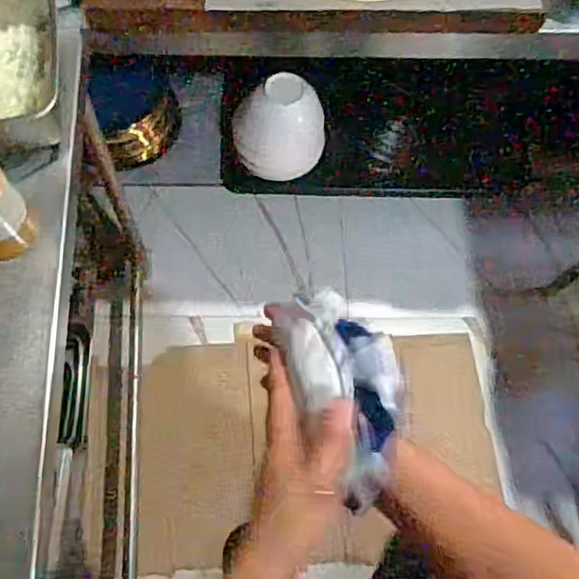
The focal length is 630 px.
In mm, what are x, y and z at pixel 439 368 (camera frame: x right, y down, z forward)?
(328, 162, 1505)

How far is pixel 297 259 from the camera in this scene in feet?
5.038

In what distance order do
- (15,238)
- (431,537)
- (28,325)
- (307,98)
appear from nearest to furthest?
(431,537), (15,238), (28,325), (307,98)

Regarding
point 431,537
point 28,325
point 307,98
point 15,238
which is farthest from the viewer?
point 307,98

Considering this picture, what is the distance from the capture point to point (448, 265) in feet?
4.980

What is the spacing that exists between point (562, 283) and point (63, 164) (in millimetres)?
1091

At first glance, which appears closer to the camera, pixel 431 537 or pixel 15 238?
pixel 431 537

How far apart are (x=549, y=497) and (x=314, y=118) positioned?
0.945m

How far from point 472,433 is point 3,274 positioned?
112.8 cm

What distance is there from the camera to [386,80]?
3.904ft

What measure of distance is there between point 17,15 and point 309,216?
37.55 inches

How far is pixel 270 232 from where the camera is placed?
1526 mm

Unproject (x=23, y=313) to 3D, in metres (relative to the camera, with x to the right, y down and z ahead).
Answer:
(-0.272, 0.021, 0.627)

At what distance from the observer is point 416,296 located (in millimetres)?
1536

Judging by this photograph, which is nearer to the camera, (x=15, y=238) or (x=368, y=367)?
(x=368, y=367)

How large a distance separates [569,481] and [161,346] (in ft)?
3.031

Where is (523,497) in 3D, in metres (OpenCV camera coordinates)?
(0.497, 0.434, 1.522)

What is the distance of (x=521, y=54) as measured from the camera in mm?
1111

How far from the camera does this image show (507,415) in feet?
5.041

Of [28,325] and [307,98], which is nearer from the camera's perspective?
[28,325]

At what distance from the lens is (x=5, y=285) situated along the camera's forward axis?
614 millimetres

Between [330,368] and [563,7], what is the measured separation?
633 millimetres

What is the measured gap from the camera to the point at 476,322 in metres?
1.507
